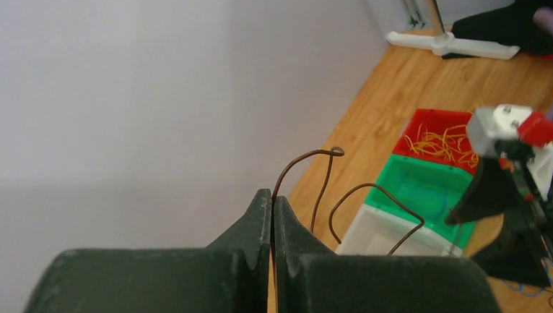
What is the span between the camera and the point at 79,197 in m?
0.57

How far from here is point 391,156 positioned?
25.23 inches

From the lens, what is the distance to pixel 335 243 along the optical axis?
70.3 cm

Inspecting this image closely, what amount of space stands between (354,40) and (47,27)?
71.1 cm

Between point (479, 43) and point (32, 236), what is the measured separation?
102.3cm

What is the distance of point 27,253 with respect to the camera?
1.791 ft

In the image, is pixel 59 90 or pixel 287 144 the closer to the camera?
pixel 59 90

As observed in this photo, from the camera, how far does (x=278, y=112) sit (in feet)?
2.60

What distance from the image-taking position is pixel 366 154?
2.586 feet

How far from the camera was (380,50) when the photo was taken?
95.3 centimetres

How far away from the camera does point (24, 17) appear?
0.47 meters

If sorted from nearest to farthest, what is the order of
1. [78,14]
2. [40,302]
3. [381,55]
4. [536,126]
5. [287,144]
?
[40,302], [536,126], [78,14], [287,144], [381,55]

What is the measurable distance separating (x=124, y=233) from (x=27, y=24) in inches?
15.92

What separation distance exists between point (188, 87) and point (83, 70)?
0.616 ft

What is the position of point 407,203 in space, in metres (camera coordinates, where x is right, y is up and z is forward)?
(0.272, -0.098, 0.645)

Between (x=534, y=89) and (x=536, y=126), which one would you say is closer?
(x=536, y=126)

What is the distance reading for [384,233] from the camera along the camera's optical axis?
64.0 cm

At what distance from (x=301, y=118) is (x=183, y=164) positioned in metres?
0.34

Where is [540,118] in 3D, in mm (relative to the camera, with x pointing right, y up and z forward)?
(197, 29, 232)

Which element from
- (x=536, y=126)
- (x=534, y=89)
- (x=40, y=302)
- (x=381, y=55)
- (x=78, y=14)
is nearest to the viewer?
(x=40, y=302)

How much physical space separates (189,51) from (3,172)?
382 mm

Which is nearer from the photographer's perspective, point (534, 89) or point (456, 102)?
point (534, 89)

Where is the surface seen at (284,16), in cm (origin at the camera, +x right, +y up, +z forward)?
(1.9, 32.9, 73.5)
